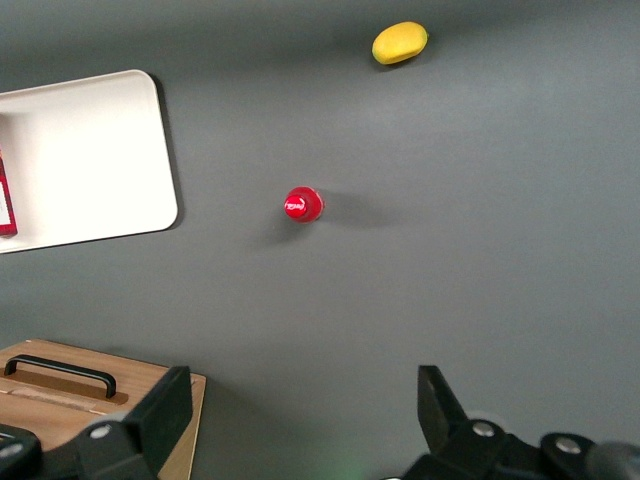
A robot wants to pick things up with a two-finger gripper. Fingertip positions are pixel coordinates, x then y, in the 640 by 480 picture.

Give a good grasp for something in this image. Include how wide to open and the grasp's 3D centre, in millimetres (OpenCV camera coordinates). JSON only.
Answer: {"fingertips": [[391, 25], [406, 68]], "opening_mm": 68, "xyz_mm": [113, -296, 583]}

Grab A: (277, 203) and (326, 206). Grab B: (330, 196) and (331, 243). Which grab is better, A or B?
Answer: A

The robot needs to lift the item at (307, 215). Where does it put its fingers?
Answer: [[302, 181], [304, 228]]

